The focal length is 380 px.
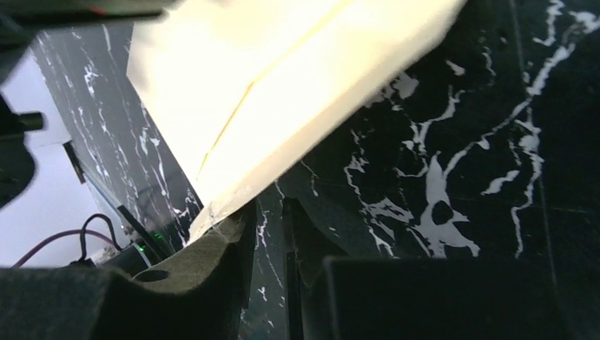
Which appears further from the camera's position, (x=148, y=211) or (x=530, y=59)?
(x=148, y=211)

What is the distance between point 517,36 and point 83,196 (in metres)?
0.813

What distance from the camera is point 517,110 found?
8.8 cm

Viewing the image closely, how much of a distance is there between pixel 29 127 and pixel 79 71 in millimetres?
212

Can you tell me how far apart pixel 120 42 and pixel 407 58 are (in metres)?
0.219

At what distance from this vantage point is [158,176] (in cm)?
32.8

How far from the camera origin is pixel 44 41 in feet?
1.379

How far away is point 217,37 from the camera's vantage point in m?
0.159

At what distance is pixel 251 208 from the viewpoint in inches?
5.10

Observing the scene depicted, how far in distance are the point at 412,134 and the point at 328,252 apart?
0.046 metres

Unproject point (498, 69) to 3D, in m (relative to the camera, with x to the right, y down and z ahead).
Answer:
(0.045, -0.023, 0.086)

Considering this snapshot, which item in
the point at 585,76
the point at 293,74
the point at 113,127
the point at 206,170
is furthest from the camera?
the point at 113,127

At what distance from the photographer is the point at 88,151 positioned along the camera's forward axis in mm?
539

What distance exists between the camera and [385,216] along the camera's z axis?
0.137m

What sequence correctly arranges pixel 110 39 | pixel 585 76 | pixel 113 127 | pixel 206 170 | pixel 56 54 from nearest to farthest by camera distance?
1. pixel 585 76
2. pixel 206 170
3. pixel 110 39
4. pixel 113 127
5. pixel 56 54

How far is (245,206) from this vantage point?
0.130 m

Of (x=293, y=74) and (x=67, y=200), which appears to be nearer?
(x=293, y=74)

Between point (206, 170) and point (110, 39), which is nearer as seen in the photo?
point (206, 170)

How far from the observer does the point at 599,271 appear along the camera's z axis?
0.092 meters

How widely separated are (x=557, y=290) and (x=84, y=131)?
535 mm

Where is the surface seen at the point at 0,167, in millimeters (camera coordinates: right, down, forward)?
(-146, -1, 176)

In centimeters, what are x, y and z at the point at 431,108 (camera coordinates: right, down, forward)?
(3.6, -1.7, 10.3)

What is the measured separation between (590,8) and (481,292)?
6.7cm
